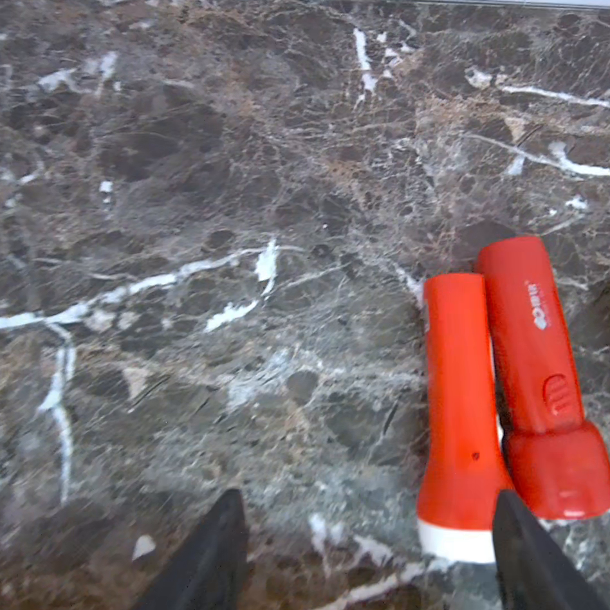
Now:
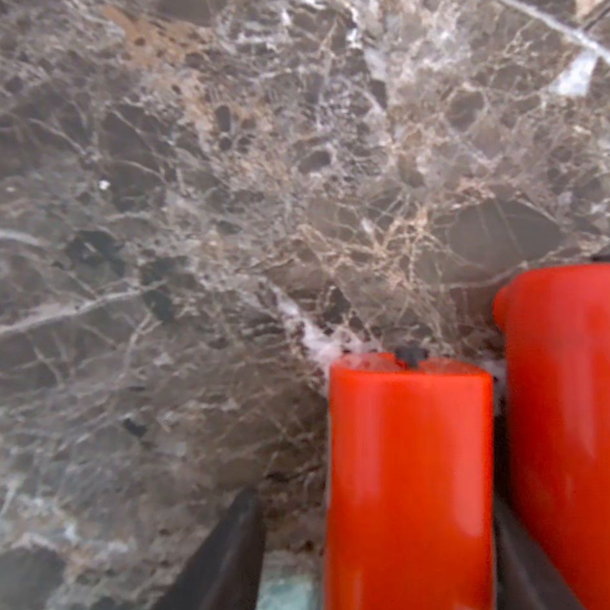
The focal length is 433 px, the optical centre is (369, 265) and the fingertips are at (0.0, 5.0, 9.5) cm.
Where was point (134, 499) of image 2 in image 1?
[343, 351]
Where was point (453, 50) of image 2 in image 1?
[460, 161]
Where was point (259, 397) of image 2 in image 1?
[391, 308]
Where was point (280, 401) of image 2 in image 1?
[399, 309]
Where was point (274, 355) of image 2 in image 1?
[395, 291]
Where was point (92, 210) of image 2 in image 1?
[321, 236]
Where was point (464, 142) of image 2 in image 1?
[468, 198]
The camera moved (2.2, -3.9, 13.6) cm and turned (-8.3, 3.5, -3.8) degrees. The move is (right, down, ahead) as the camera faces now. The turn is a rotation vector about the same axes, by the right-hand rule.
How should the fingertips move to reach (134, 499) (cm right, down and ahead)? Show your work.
In image 1: (343, 351)
Lens distortion: small
Without the rotation = (343, 351) rotated by (8.3, -3.5, 3.8) degrees = (313, 285)
Shift in y = 285 − 499 = -214 px
Pixels from centre = 285 − 265 = 20 px
Depth = (focal length × move down − pixels from centre × move ahead) ÷ shift = (433 × (-3.9) − 20 × 13.6) ÷ (-214) = (-1688.7 − 272) ÷ (-214) = -1960.7 ÷ (-214) = 9.2 cm
Right of the camera ≈ -5.0 cm
Down from the camera ≈ 4.6 cm
From the fingertips = (right, down, depth) − fingertips = (-5.0, 4.6, 9.2) − (0.0, 5.0, 9.5) = (-5.0, -0.4, -0.3) cm
Would the fingertips close on that exact spot? maybe
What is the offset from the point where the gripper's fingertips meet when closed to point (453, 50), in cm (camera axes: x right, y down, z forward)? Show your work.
In image 1: (460, 161)
Lens distortion: small, but non-square pixels can throw off triangulation
Depth ≈ 10.6 cm
Right of the camera ≈ 2.1 cm
Down from the camera ≈ -4.9 cm
From the fingertips = (right, down, depth) − fingertips = (2.1, -4.9, 10.6) − (0.0, 5.0, 9.5) = (2.1, -9.9, 1.1) cm
Would the fingertips close on that exact spot? no
